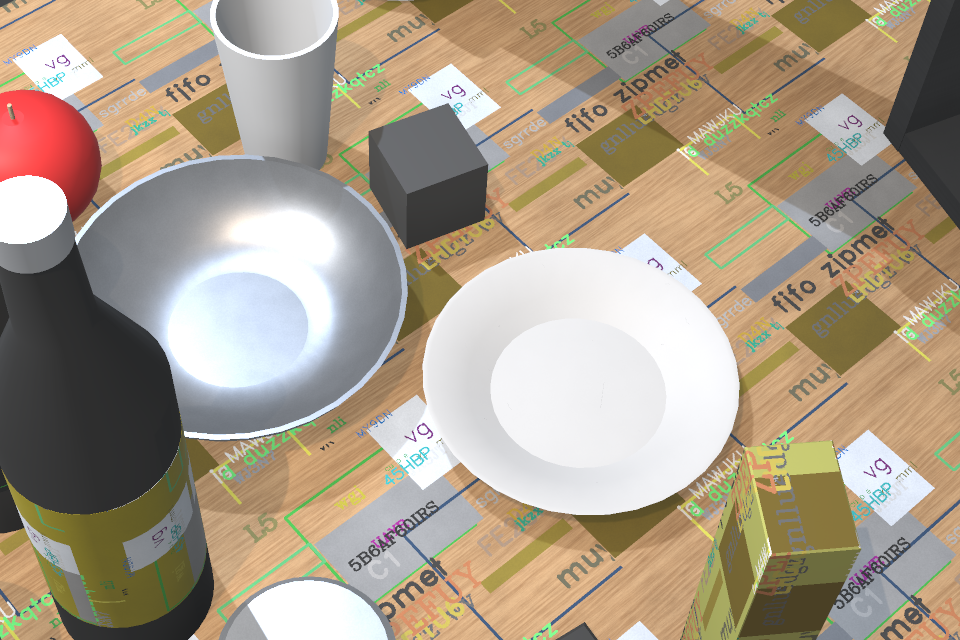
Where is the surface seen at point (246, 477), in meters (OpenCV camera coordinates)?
(-0.120, 0.081, 0.861)

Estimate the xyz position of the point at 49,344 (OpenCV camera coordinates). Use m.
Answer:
(-0.158, 0.009, 0.616)

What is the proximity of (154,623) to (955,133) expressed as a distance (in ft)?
1.792

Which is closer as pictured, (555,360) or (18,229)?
(18,229)

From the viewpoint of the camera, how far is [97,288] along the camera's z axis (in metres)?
0.898

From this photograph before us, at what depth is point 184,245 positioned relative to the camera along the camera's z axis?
36.66 inches

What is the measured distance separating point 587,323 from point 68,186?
291mm

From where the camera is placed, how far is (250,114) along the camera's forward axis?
0.920 metres

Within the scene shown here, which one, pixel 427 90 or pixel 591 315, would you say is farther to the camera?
pixel 427 90

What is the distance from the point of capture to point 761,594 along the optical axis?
65.9 cm

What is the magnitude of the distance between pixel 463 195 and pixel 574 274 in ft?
0.250

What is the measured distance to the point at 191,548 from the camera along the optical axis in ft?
2.484

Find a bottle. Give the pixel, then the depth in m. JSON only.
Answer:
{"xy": [93, 439], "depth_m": 0.644}

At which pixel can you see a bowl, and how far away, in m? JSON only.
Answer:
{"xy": [251, 288], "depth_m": 0.924}

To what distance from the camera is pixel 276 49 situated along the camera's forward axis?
3.120 ft

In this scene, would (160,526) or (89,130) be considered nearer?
(160,526)

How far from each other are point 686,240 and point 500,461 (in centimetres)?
19.0

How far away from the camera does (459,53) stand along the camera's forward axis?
103.6cm

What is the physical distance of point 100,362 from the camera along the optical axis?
63.1 centimetres
